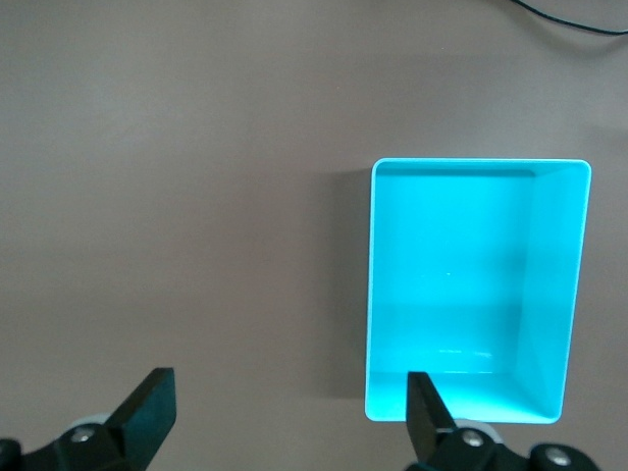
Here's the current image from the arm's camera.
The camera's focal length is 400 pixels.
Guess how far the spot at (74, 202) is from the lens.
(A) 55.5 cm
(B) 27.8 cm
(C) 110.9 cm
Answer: (A) 55.5 cm
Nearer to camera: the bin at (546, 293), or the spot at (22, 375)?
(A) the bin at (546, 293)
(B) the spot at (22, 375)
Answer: (A) the bin at (546, 293)
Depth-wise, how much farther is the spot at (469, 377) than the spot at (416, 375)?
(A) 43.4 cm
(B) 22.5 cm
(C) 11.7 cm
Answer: (A) 43.4 cm
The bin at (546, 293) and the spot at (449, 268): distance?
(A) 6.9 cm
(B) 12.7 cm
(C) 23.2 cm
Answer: (B) 12.7 cm
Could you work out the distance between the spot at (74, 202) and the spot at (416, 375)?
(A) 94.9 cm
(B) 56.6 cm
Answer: (B) 56.6 cm
